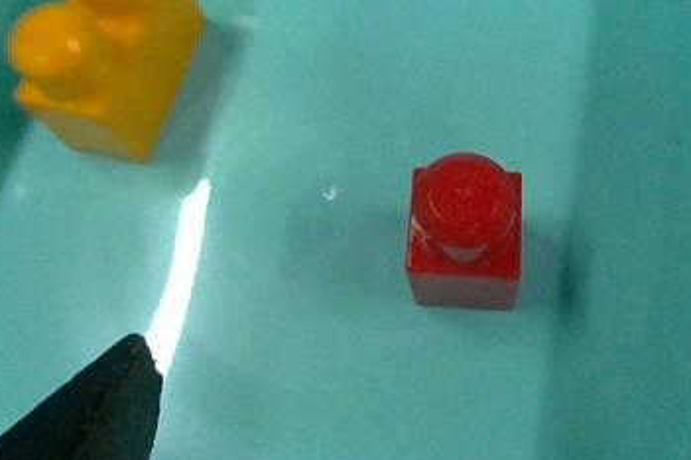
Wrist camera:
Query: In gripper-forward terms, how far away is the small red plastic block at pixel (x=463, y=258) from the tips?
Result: The small red plastic block at pixel (x=463, y=258) is 9.6 centimeters ahead.
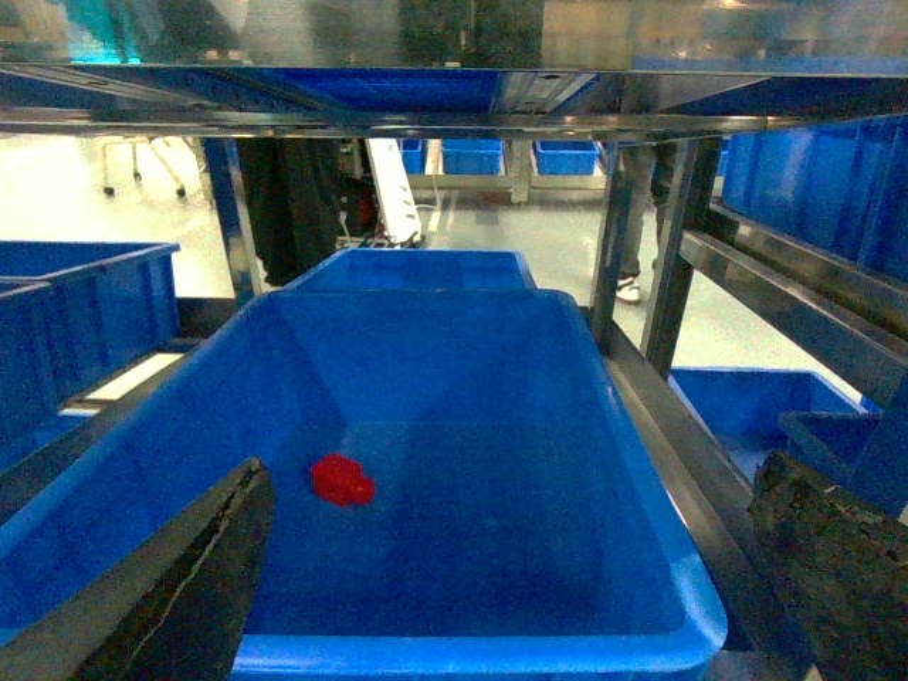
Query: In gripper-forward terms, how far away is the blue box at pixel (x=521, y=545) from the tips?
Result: The blue box at pixel (x=521, y=545) is 26.9 centimeters ahead.
